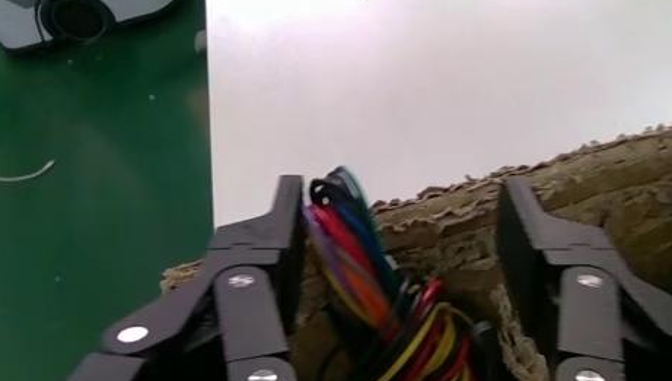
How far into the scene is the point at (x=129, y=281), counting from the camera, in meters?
1.46 meters
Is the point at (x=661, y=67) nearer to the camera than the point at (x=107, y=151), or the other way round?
The point at (x=661, y=67)
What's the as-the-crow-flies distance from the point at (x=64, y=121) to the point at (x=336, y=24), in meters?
1.43 meters
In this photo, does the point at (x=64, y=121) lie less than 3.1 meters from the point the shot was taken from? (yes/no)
Yes
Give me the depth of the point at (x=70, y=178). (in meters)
1.72 meters
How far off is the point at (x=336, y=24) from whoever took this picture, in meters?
0.69 meters
